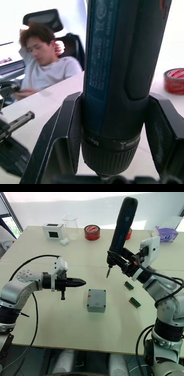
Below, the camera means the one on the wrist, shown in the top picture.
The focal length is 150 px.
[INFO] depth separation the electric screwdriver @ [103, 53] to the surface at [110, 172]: 1 inch
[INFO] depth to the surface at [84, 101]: 3 inches
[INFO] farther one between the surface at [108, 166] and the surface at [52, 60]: the surface at [52, 60]
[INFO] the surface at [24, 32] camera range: 39 inches
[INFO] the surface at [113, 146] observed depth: 3 inches
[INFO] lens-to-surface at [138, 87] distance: 3 inches
